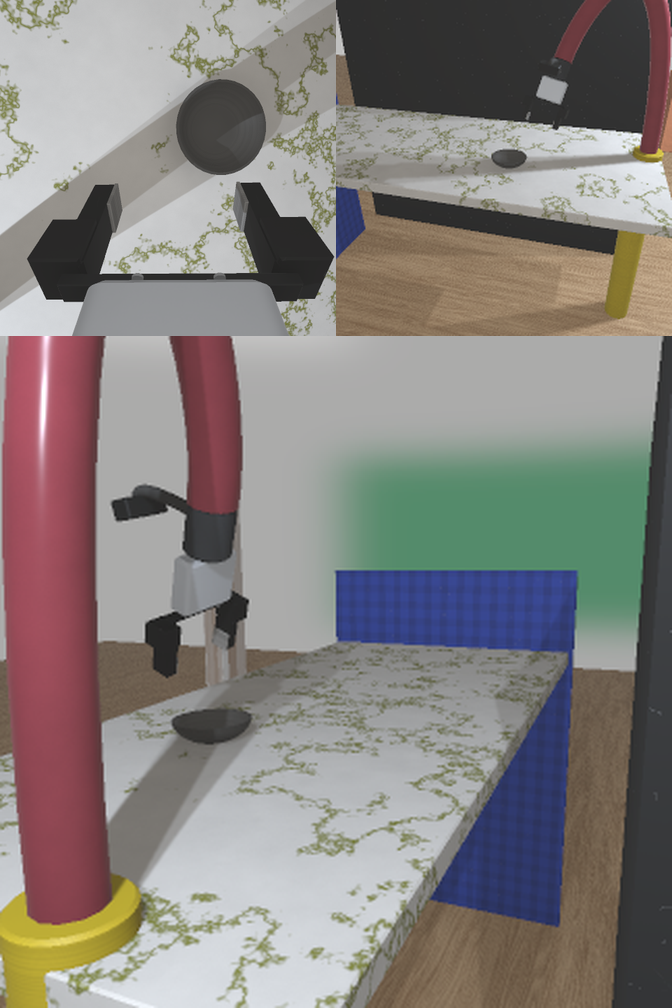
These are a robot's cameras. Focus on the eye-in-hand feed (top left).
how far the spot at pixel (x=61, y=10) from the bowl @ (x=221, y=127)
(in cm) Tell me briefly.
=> Approximately 21.6cm.
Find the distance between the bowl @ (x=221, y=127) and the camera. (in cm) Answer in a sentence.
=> Its depth is about 28.9cm.
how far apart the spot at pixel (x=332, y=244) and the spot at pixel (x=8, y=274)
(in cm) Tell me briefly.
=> Close to 42.6cm.
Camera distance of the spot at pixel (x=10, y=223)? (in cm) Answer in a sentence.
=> That's 26.6cm.
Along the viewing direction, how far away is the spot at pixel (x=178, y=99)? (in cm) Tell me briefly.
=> 28.2cm, roughly.
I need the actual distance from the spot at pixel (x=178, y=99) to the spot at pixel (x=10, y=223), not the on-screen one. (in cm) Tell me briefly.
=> Estimated: 23.9cm.
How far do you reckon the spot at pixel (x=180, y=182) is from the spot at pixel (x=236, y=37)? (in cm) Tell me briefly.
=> Roughly 18.9cm in a straight line.
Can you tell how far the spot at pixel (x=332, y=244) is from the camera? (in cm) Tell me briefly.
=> Maybe 33.7cm.
